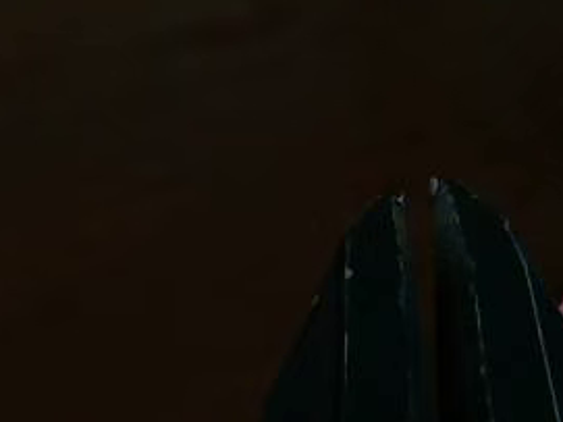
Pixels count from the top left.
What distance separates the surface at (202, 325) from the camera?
9 inches.
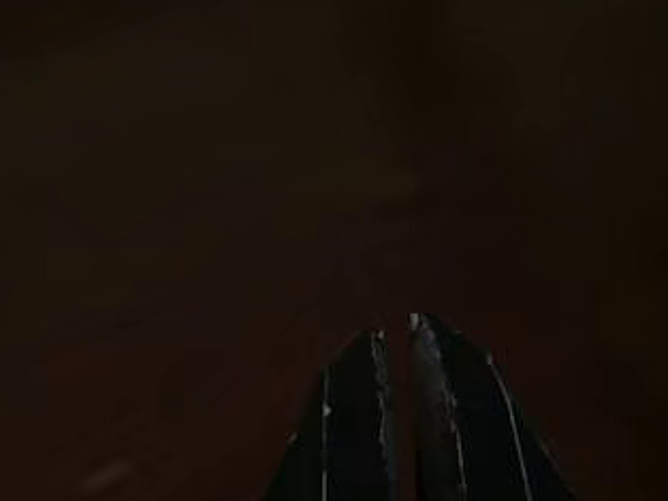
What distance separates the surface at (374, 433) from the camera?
3 inches.
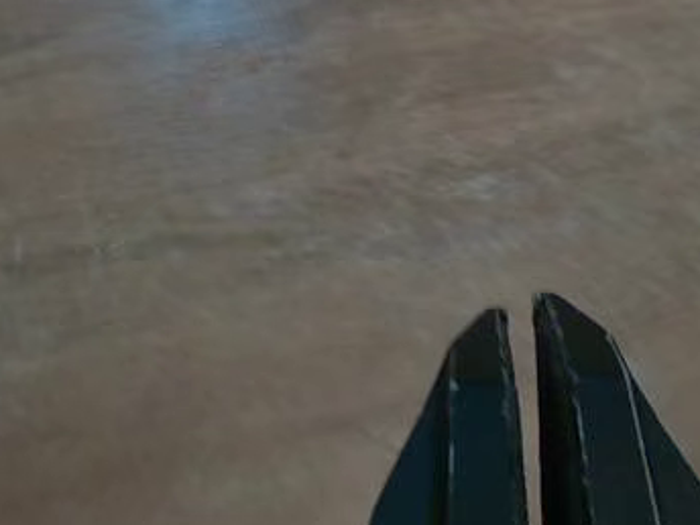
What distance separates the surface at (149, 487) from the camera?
8 inches.
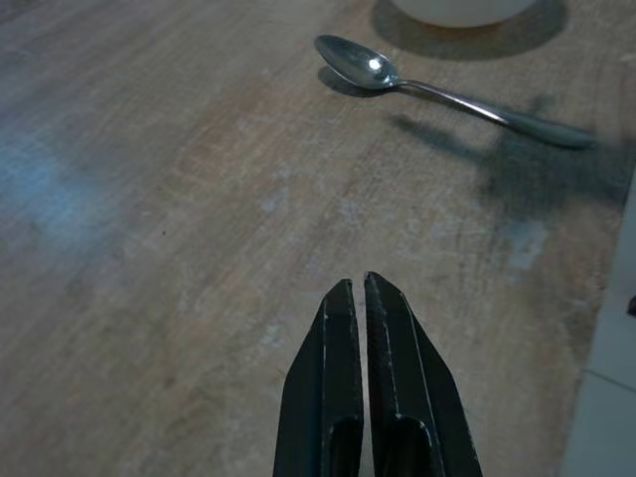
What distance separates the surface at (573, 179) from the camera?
9 inches.
